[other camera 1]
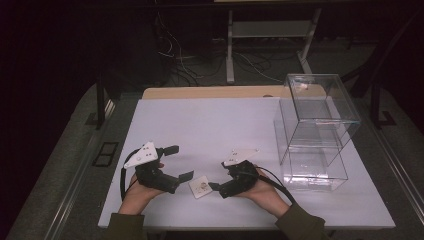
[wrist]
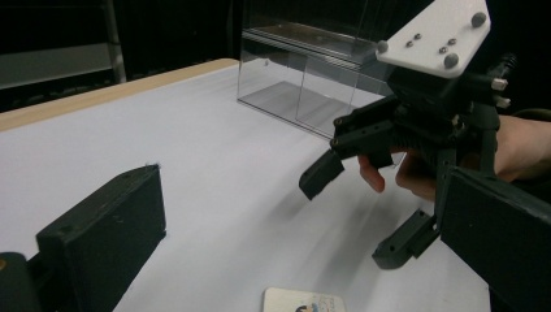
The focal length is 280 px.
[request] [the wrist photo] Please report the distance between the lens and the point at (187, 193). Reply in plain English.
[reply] In camera coordinates, the point at (187, 193) has a depth of 11.1 inches.
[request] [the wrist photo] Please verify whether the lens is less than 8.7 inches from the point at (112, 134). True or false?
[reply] False
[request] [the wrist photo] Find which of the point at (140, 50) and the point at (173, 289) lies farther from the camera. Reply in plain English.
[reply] From the camera's viewpoint, the farther of the point at (140, 50) and the point at (173, 289) is the point at (140, 50).
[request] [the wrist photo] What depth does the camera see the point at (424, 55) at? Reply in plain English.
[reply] The photo places the point at (424, 55) at a depth of 6.1 inches.
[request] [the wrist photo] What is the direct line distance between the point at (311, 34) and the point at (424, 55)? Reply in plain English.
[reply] The point at (311, 34) and the point at (424, 55) are 9.4 inches apart.
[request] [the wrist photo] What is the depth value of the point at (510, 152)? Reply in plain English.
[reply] The point at (510, 152) sits 7.9 inches from the camera.
